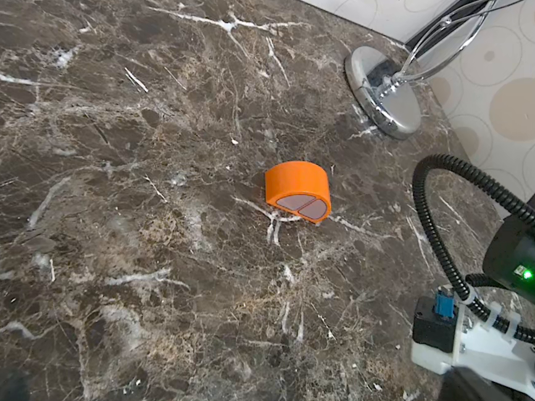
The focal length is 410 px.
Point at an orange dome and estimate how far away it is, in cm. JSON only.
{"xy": [296, 192], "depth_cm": 36.5}
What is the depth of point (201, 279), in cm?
30.0
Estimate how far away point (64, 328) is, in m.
0.234
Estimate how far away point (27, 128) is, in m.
0.276
